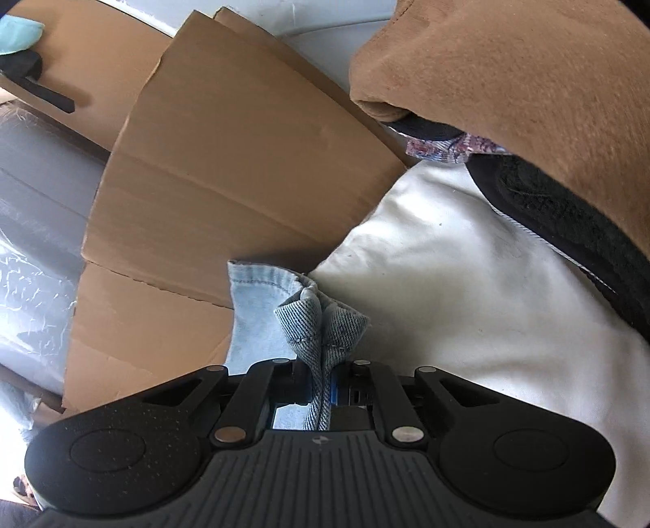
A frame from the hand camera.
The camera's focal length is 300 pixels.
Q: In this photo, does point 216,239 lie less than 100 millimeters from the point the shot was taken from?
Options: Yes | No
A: No
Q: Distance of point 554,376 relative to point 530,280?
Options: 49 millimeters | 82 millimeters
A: 49 millimeters
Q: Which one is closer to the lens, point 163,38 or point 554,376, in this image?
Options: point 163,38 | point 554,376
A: point 554,376
